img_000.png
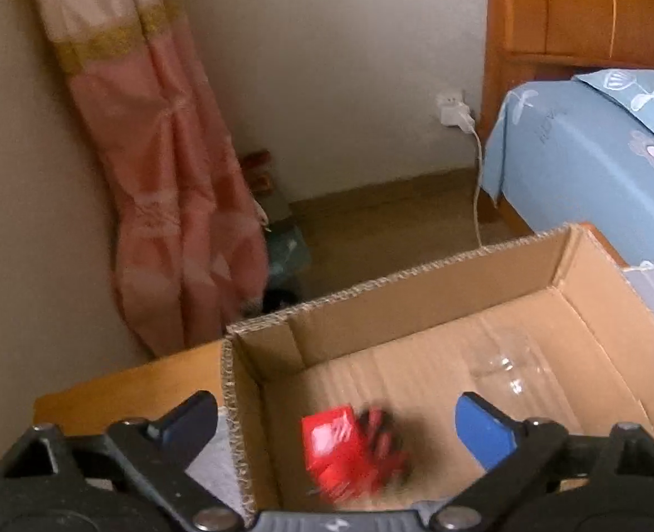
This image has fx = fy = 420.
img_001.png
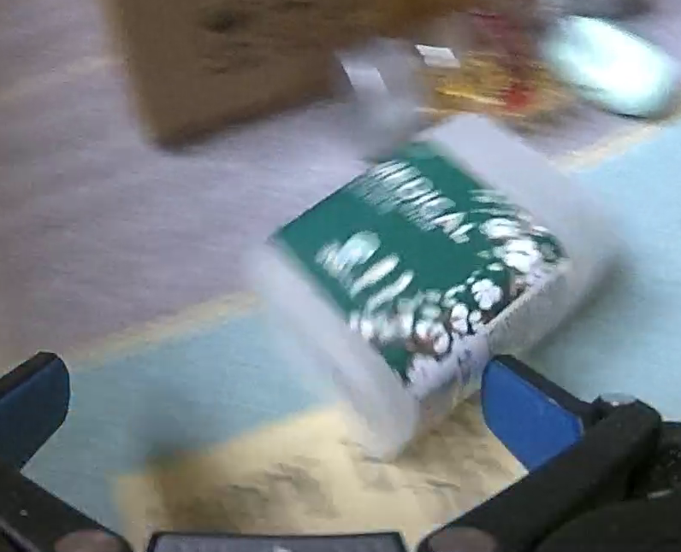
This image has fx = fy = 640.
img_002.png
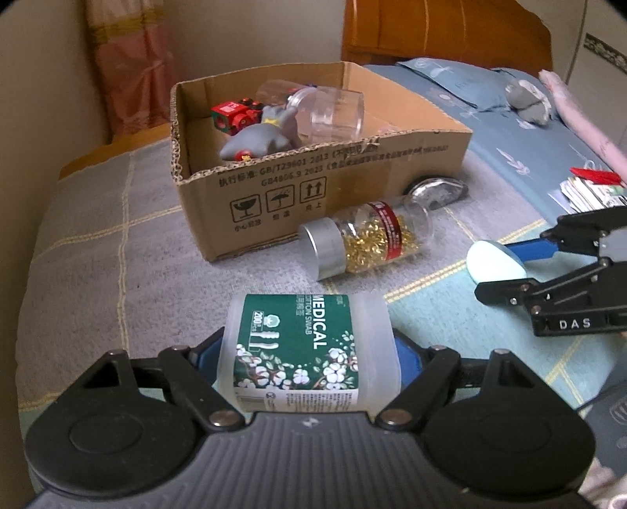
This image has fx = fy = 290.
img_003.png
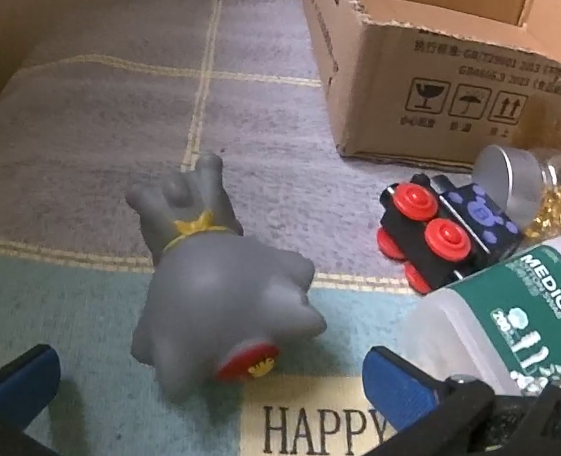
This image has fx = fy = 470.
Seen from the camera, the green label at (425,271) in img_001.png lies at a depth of 14.9 cm.
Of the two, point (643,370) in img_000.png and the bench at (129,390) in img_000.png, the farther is the bench at (129,390) in img_000.png.
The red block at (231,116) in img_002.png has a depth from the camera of 28.5 cm.
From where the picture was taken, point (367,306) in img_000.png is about 24.9 cm away.
